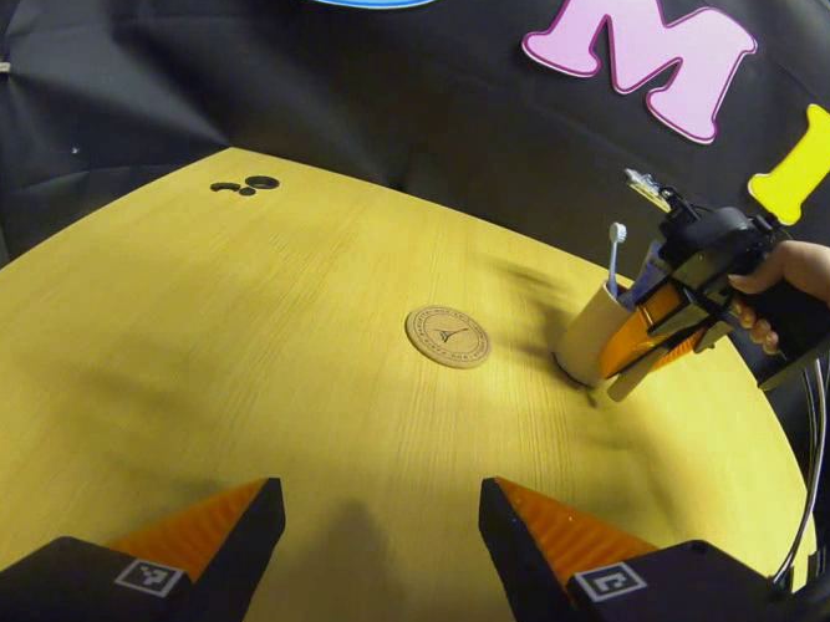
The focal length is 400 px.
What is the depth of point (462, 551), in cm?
21.2
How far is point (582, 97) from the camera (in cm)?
46.1
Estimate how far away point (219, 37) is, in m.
0.443
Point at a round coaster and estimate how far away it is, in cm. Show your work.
Location: (446, 331)
Endpoints: (406, 322), (489, 350)
Apparent size = √((489 - 406)² + (350 - 322)²) = 88 px
Actual size ≈ 8.9 cm
Depth = focal length × actual size / apparent size = 400 × 8.9 / 88 = 40.5 cm
